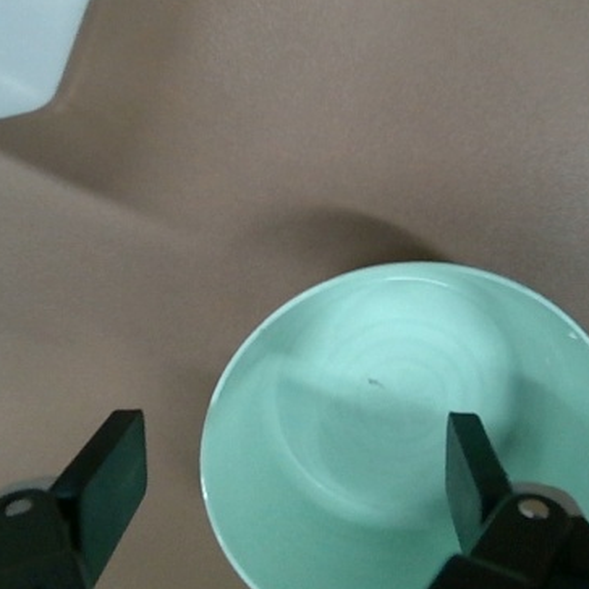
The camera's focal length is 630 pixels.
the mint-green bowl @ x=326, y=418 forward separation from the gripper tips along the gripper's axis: 1.8 in.
